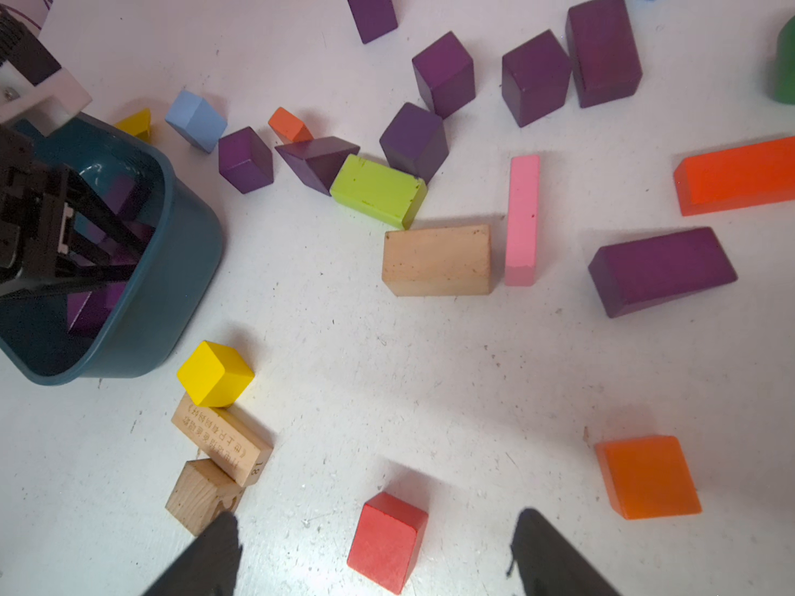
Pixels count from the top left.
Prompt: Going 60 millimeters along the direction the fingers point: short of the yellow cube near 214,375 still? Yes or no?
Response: Yes.

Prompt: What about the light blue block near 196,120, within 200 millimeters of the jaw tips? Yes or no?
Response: No.

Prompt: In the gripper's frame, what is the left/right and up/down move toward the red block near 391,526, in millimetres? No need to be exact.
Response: right by 7, then down by 79

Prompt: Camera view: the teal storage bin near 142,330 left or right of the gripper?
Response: left

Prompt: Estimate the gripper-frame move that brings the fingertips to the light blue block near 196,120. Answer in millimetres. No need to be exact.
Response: left by 154, then up by 95, then forward by 284

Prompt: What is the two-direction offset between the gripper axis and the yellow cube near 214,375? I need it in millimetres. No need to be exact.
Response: left by 107, then down by 46

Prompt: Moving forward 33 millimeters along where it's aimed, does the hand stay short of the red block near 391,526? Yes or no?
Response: Yes.

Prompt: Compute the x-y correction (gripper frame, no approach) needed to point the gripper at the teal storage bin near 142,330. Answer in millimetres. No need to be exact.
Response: left by 163, then down by 28

